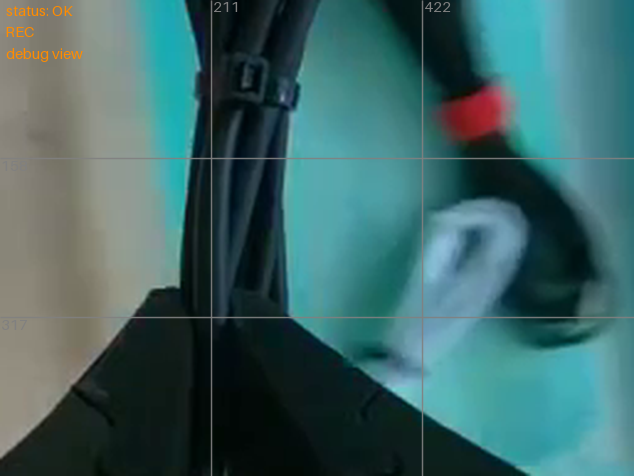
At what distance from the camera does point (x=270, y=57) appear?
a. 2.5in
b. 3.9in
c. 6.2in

b. 3.9in

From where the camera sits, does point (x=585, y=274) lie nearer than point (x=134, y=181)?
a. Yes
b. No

b. No

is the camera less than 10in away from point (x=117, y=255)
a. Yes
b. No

a. Yes

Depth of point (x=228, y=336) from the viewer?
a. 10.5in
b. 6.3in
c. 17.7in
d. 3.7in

d. 3.7in

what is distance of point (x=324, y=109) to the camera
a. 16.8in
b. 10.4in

b. 10.4in

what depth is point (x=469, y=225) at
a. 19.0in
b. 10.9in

b. 10.9in

